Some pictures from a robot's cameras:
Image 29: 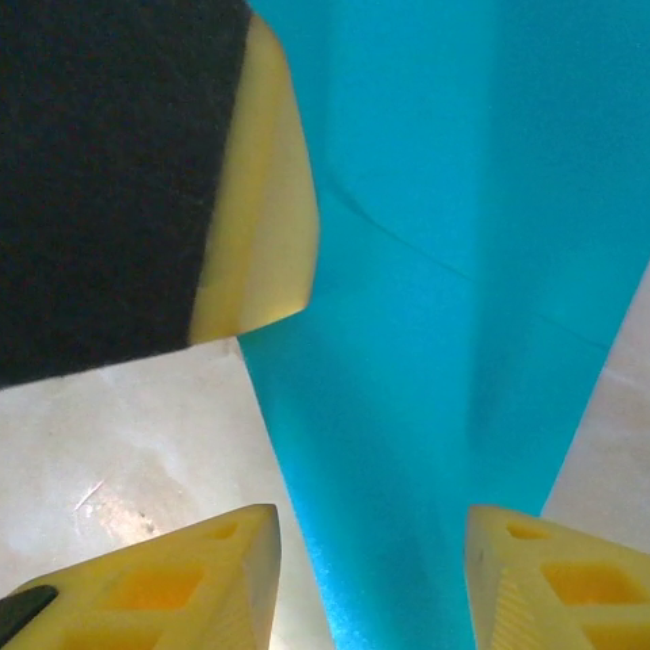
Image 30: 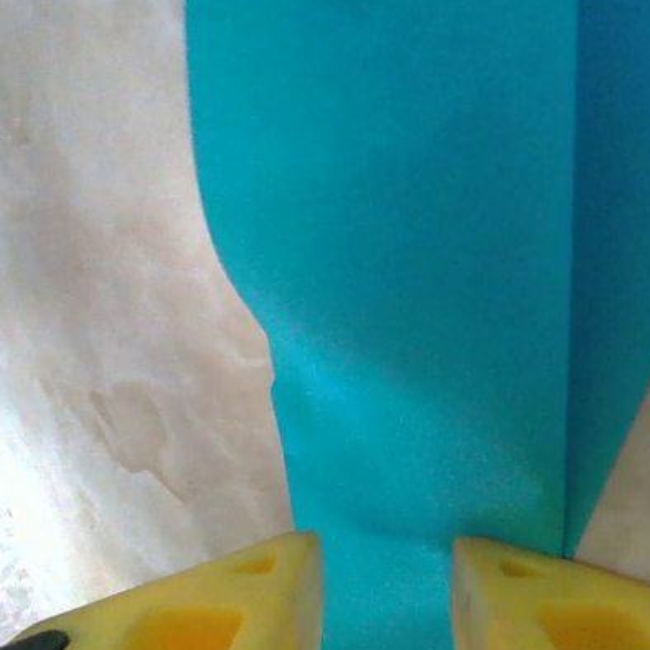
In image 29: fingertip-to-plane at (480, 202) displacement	2 cm to the right, 5 cm up, 5 cm forward.
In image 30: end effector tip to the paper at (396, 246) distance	5 cm.
